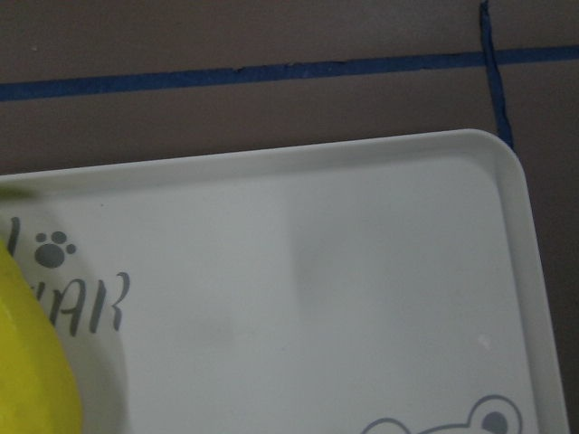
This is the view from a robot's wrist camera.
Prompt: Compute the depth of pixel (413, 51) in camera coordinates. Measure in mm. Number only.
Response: 267

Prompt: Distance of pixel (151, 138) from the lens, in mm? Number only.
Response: 235

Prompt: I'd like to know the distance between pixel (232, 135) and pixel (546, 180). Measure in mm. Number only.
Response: 202

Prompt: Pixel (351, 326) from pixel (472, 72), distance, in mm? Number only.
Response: 180

